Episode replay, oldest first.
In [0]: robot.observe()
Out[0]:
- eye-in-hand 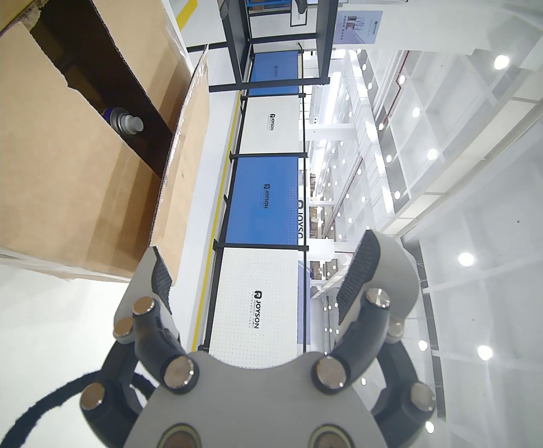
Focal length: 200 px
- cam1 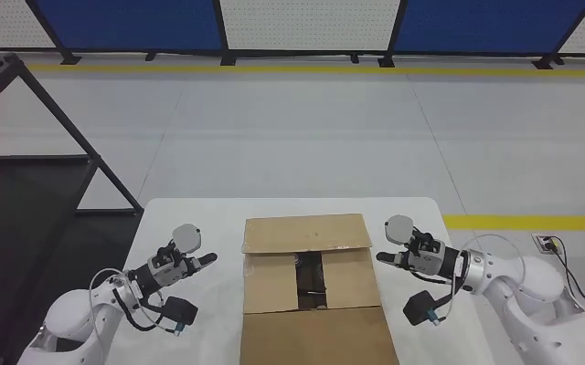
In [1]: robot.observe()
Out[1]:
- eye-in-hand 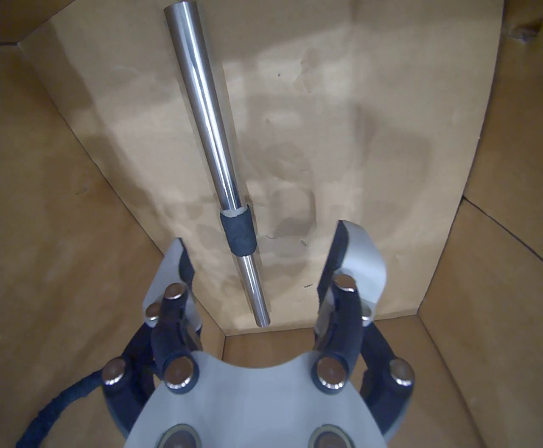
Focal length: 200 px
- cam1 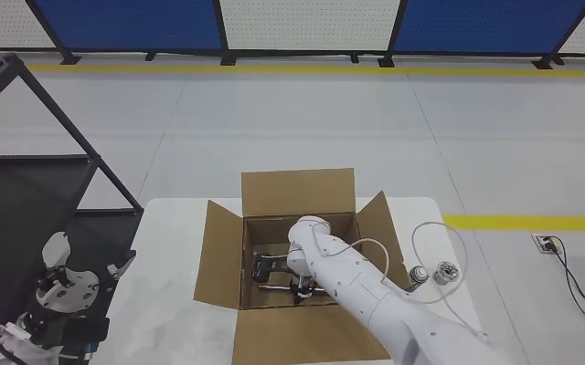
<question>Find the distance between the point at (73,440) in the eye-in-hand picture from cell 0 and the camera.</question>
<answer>0.27 meters</answer>
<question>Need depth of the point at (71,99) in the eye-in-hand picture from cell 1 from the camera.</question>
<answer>0.11 meters</answer>
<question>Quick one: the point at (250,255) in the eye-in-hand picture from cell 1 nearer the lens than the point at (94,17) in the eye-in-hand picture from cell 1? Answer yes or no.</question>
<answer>no</answer>
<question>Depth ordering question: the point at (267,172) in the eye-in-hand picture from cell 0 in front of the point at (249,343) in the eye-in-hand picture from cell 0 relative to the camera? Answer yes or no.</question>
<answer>no</answer>
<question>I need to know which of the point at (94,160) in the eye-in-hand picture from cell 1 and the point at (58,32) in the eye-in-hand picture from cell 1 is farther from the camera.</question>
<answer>the point at (94,160) in the eye-in-hand picture from cell 1</answer>
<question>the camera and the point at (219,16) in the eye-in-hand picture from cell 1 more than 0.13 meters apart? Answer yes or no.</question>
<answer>no</answer>
